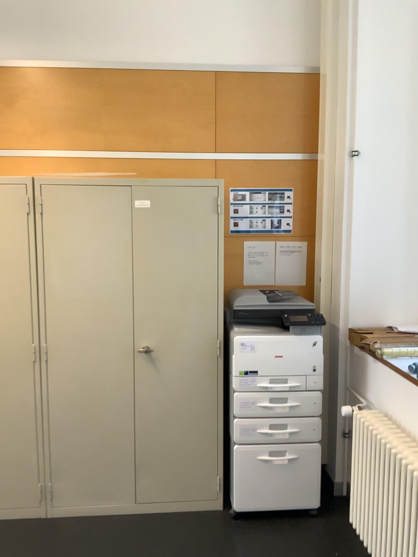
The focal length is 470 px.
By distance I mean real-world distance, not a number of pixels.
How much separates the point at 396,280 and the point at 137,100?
1955mm

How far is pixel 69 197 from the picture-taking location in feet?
8.16

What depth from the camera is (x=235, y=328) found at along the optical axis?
2.56m

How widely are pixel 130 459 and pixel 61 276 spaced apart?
1110 mm

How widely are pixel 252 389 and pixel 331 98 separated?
1764 mm

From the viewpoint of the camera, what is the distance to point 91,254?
2525 millimetres

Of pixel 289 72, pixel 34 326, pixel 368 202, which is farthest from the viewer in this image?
pixel 289 72

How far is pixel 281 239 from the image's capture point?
3111mm

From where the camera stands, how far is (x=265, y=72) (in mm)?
3012

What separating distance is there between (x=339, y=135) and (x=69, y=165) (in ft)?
5.48

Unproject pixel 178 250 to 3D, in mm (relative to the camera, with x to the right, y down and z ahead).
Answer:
(-163, -122, 2564)

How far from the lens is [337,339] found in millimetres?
2824

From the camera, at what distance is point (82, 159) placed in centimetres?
296

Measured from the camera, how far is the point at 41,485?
262 centimetres

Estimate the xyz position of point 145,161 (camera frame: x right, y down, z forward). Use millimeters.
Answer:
(-402, -719, 3004)

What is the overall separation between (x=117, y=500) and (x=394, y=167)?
98.8 inches

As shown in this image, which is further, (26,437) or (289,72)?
(289,72)

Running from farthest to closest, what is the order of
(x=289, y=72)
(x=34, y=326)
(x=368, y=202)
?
(x=289, y=72), (x=368, y=202), (x=34, y=326)

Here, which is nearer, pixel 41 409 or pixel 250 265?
pixel 41 409

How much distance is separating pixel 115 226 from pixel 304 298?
135 centimetres

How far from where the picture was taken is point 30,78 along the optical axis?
114 inches

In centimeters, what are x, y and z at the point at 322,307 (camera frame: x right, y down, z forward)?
(74, 22, 301)

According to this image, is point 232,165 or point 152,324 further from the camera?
point 232,165
